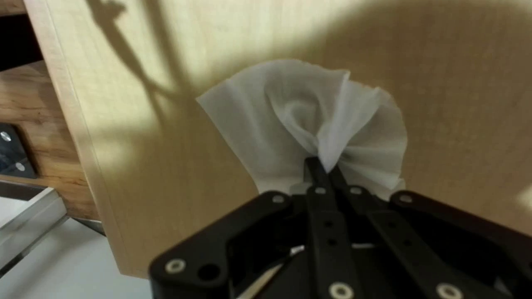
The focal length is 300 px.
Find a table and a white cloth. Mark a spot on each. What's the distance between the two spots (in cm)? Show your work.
Table: at (166, 175), depth ≈ 20.1 cm
White cloth: at (250, 125), depth ≈ 16.9 cm
Offset across the image ≈ 6.5 cm
Depth offset = 20.1 - 16.9 = 3.2 cm
Total distance = sqrt(offset across the image^2 + depth offset^2) = sqrt(6.5^2 + 3.2^2) = 7.2 cm
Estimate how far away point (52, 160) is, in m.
1.289
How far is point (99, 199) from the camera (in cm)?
22.9
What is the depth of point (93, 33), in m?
0.163
